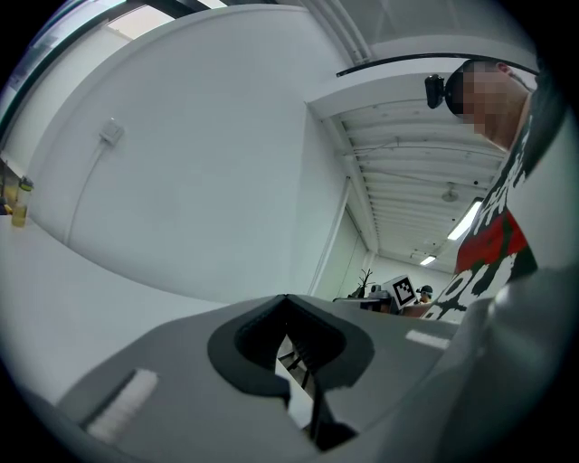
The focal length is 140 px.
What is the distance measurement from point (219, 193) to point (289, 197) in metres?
0.526

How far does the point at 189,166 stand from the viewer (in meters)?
0.518

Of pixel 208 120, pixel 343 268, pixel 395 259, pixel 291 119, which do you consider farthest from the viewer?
pixel 395 259

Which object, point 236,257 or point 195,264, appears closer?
point 195,264

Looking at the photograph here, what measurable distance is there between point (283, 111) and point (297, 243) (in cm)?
106.5

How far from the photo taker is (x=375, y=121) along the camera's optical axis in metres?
1.044

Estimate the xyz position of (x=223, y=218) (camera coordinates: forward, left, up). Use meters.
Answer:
(0.682, 0.341, 0.060)

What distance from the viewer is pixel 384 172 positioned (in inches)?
62.96

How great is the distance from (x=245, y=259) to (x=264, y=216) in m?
0.297

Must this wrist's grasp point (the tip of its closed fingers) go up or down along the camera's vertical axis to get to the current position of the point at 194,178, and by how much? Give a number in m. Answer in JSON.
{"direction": "up", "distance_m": 0.294}

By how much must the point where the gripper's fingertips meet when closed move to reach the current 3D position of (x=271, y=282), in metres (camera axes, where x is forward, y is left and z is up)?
(0.905, 0.128, -0.358)

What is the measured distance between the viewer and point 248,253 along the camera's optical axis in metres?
0.827

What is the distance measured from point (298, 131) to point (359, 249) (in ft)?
10.719

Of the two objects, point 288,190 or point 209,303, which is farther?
point 288,190

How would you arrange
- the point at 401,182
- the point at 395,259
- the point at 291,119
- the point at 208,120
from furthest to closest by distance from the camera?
the point at 395,259, the point at 401,182, the point at 291,119, the point at 208,120

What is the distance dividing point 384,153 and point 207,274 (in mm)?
2115

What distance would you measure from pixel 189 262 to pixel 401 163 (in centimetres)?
228.3

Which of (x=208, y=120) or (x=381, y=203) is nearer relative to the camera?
(x=208, y=120)

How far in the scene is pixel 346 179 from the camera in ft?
5.778

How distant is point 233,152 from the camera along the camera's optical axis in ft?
2.147

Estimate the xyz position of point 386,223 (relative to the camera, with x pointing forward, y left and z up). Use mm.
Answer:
(2724, -2279, 137)

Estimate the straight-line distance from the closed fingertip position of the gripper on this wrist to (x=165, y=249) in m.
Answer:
0.680

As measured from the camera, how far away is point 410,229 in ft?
7.918

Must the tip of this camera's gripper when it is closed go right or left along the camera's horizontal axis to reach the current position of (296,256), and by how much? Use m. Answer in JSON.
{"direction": "right", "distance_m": 0.071}

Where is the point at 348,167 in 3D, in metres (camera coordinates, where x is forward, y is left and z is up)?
(1.600, -0.799, 0.810)

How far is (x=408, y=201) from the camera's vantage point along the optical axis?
1.816 metres

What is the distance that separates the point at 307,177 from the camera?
113.0 centimetres
